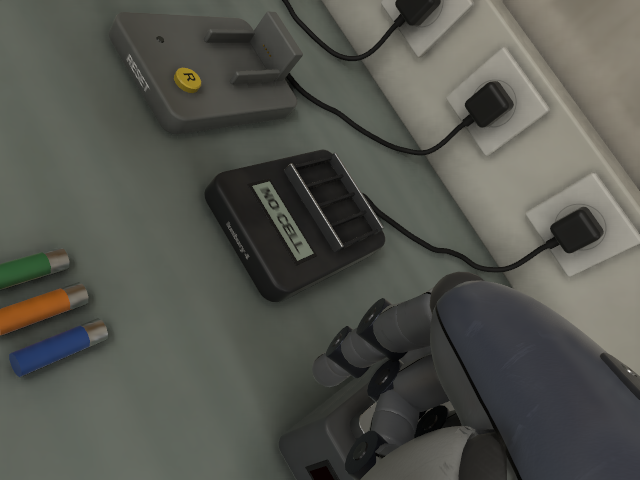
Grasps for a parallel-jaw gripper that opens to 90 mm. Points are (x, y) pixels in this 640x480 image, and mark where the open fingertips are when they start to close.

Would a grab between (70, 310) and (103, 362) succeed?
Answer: Yes

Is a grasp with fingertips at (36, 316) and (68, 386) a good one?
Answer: Yes

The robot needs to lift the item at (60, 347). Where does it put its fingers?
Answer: [[44, 320], [73, 377]]

